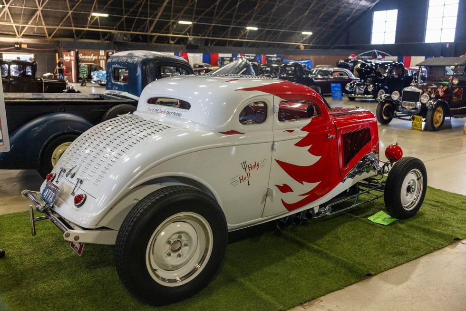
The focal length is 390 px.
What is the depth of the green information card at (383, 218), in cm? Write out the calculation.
Edge pixels: (367, 218), (396, 219)
Actual size ~ 32.1 cm
Size in the image = sqrt((396 - 367)**2 + (219 - 218)**2) = 29 px
Distance = focal length * actual size / size in the image = 390 * 32.1 / 29 = 431.7 cm
